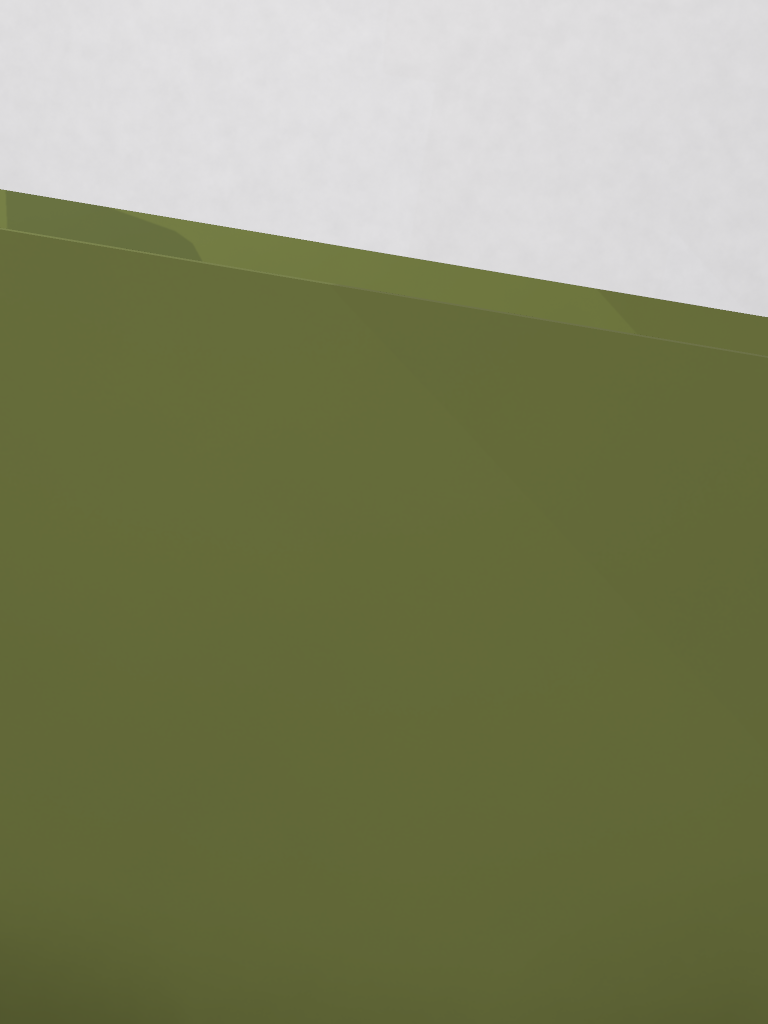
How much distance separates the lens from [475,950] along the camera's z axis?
259 millimetres

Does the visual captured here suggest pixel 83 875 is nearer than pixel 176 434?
No

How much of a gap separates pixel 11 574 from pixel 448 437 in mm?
90

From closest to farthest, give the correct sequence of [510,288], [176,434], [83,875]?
1. [176,434]
2. [83,875]
3. [510,288]

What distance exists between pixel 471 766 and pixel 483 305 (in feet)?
1.312

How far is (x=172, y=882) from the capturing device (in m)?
0.259

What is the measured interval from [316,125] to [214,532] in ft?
10.290

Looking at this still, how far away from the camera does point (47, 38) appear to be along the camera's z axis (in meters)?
3.231

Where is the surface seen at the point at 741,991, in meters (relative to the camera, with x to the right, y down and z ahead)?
(0.073, 0.098, 0.258)

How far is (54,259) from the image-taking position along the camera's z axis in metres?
0.233

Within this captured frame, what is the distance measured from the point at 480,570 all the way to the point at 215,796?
7.1 cm

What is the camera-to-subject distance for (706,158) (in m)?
3.148

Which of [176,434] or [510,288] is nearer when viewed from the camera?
[176,434]

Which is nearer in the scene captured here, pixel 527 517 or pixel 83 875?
pixel 527 517

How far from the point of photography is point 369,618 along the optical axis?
0.245 m

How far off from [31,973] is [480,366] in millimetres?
158

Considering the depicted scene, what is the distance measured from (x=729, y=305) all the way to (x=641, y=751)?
10.286 feet

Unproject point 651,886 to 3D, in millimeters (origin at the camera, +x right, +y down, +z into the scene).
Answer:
(54, 75, 254)

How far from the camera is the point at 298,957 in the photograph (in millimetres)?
261

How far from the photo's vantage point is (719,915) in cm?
25.4

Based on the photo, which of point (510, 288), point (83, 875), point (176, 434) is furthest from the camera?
point (510, 288)

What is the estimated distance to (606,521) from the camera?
0.239 m

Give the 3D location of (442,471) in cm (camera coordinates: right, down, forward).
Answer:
(1.1, -0.8, 23.8)
